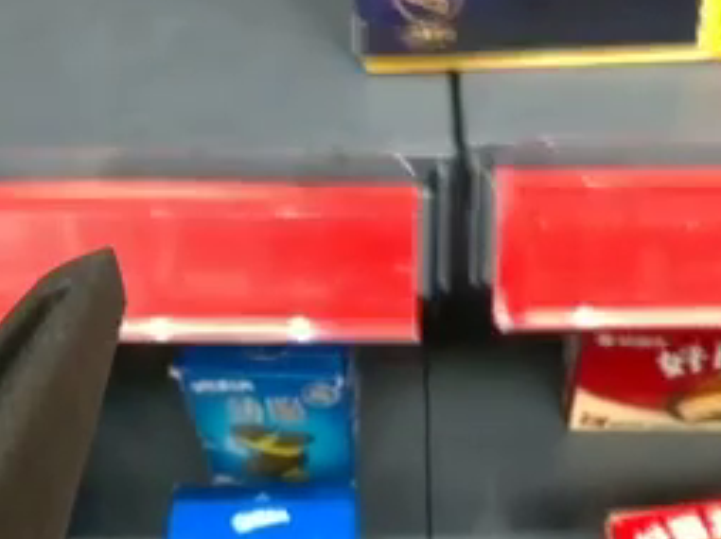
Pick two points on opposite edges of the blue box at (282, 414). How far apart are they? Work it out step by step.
Actual size: about 9.8 cm
Endpoints: (191, 414), (353, 414)
Size in the image = 353 - 191 = 162 px
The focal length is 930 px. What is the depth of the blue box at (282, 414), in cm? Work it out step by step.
Depth = focal length * actual size / size in the image = 930 * 9.8 / 162 = 56.3 cm
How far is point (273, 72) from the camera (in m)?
0.25
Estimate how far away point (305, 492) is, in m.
0.48
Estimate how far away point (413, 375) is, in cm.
67.7
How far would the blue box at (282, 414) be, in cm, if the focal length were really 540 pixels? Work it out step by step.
Depth = focal length * actual size / size in the image = 540 * 9.8 / 162 = 32.7 cm
